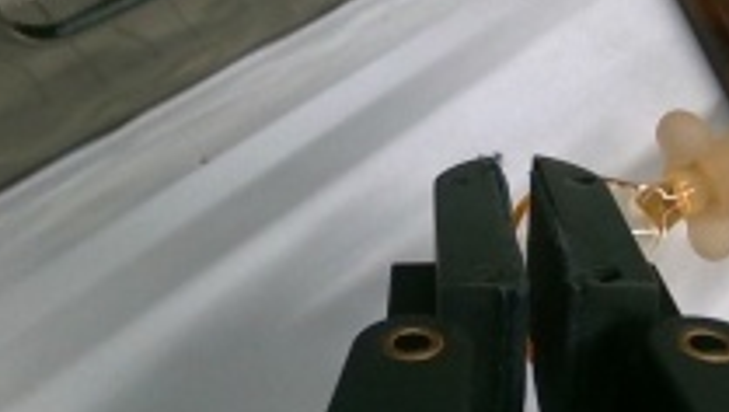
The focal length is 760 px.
Depth of the surface at 409,190 from the viewer? Tell me briefly. -> The scene depth at the surface at 409,190 is 14.5cm.
Does the surface at 319,120 lie farther from the camera than the surface at 134,40? -> yes
Say the depth of the surface at 61,5. Use a full sentence. -> In camera coordinates, the surface at 61,5 has a depth of 15.1cm.
